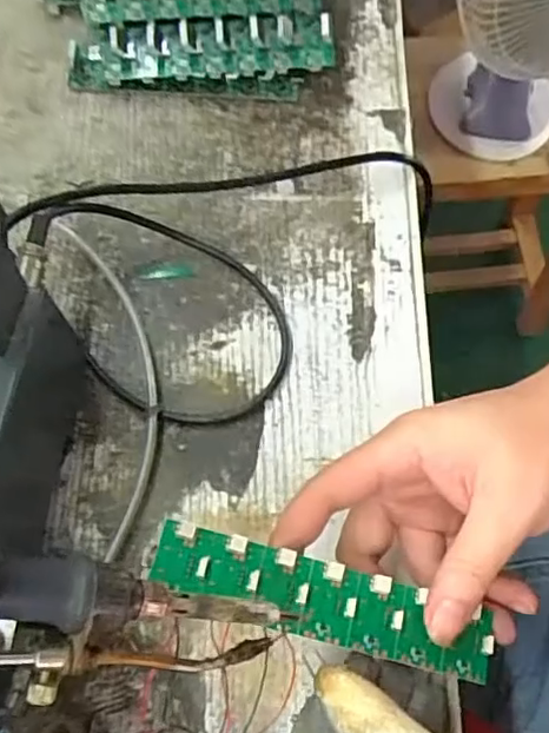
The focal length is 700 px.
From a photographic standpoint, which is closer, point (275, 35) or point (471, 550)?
point (471, 550)

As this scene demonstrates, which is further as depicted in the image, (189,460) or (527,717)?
(527,717)

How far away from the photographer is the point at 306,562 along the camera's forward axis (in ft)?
0.871

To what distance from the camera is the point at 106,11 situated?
44.7 cm

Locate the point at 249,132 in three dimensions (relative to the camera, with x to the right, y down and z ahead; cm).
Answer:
(-1.3, -13.4, 44.6)

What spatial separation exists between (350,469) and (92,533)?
5.39 inches

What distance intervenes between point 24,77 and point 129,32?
71 mm

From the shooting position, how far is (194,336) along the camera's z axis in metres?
0.383

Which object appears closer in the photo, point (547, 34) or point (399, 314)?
point (399, 314)

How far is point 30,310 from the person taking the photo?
31.4cm

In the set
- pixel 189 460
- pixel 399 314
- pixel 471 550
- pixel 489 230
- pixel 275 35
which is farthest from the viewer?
pixel 489 230

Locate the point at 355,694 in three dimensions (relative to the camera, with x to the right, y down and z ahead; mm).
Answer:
(28, 113, 226)

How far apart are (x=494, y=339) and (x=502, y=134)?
368 millimetres

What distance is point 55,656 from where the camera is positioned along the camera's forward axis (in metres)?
0.197

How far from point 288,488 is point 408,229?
0.165 meters

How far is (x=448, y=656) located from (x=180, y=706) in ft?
0.401

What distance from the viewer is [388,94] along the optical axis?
1.487 ft

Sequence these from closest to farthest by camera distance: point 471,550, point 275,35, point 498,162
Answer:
point 471,550, point 275,35, point 498,162

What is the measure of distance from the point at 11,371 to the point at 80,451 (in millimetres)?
66

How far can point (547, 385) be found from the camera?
29.3 cm

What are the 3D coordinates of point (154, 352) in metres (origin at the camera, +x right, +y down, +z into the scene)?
(-0.062, -0.005, 0.382)

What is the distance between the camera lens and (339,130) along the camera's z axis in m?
0.444

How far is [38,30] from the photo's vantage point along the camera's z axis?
0.482 m
